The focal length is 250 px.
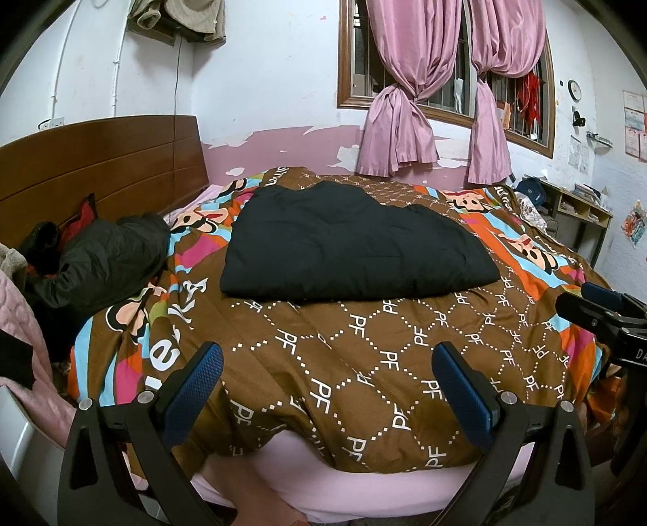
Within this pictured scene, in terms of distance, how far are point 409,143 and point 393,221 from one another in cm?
108.2

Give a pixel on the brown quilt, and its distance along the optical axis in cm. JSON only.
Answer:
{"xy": [364, 364], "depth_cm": 32.1}

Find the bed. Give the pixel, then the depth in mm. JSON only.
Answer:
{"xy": [364, 486], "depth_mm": 206}

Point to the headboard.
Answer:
(101, 162)

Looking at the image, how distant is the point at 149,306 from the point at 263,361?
0.285 meters

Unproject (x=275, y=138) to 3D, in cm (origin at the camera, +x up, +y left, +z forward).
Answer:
(79.0, 28.8, 127.8)

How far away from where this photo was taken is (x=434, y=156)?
125.7 centimetres

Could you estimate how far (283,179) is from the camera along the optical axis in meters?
1.073

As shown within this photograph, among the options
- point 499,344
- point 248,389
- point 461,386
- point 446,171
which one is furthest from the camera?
point 446,171

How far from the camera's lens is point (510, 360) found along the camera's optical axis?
0.303 metres

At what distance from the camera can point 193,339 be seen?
0.255 meters

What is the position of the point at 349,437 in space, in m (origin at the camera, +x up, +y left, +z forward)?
(-0.175, -0.027, 0.225)

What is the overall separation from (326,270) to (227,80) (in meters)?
1.461

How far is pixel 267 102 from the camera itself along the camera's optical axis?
3.798 ft

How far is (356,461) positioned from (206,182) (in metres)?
1.538

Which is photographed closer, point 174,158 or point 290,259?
point 290,259

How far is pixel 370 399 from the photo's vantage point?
258 mm

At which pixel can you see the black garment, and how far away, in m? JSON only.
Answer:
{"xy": [348, 243], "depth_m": 0.360}

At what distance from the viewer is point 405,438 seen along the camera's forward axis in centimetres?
22.9

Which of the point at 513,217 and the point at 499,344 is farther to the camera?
the point at 513,217

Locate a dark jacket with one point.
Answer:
[109, 259]

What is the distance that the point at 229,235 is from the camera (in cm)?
71.0
